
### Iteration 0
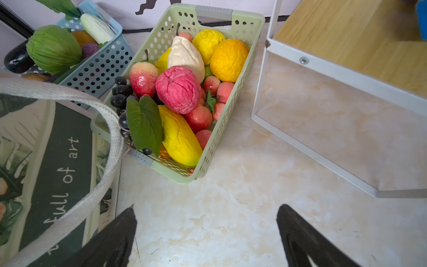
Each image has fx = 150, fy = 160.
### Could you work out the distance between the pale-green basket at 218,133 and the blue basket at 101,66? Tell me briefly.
It comes to 322 millimetres.


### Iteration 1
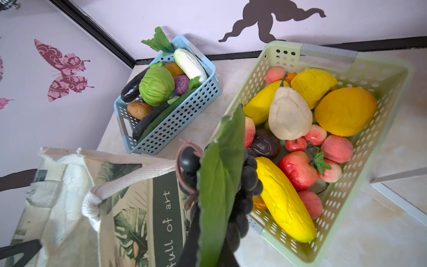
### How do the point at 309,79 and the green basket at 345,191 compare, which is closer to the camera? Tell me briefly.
Going with the green basket at 345,191.

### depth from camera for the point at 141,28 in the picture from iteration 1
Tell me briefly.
Roughly 495 millimetres from the viewpoint.

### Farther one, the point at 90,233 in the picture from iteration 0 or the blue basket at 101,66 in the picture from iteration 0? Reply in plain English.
The blue basket at 101,66 in the picture from iteration 0, I'd say.

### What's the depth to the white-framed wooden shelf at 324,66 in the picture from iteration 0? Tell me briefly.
Around 130 millimetres.

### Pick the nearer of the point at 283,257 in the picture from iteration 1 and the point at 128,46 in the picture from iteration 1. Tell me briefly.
the point at 283,257 in the picture from iteration 1

